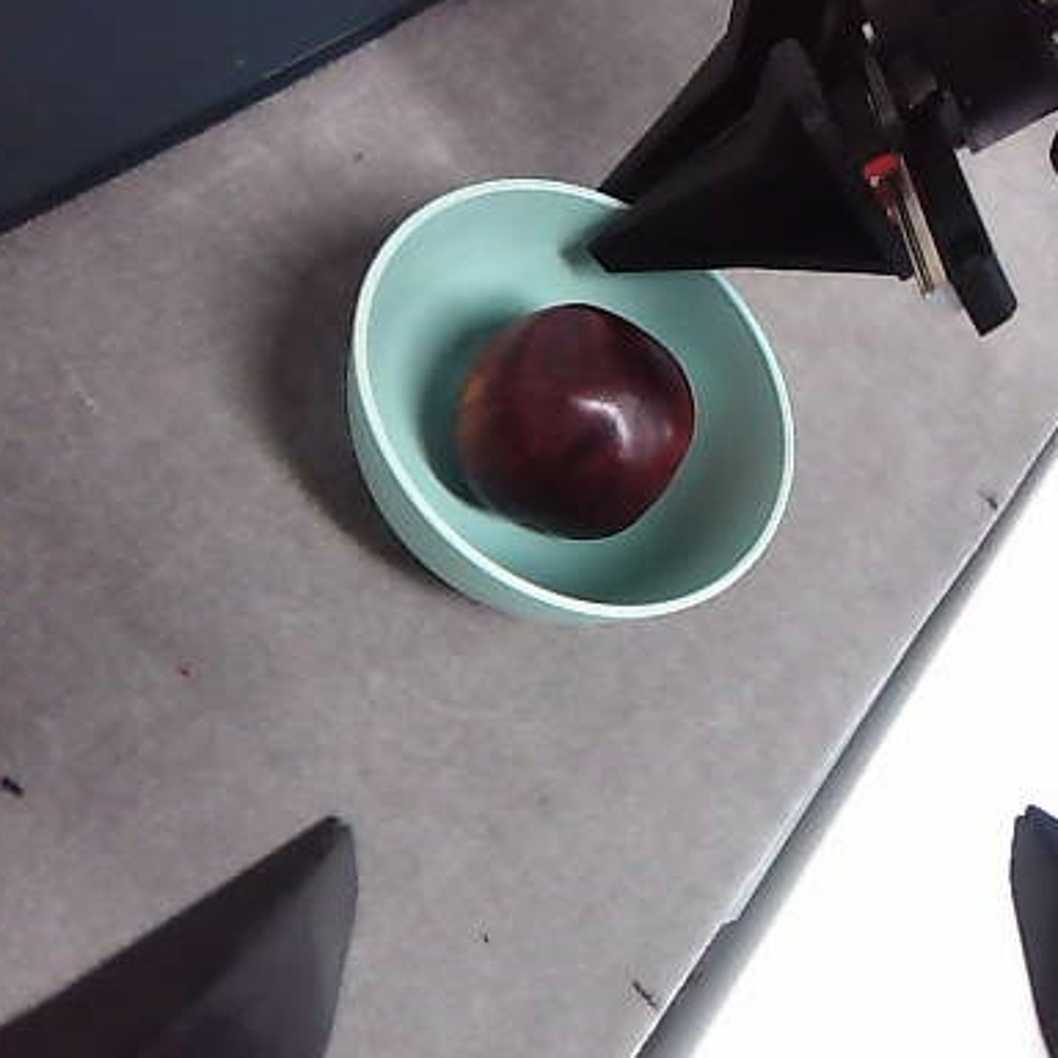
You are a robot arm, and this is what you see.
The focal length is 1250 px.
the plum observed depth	309 mm
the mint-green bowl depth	339 mm
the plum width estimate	59 mm
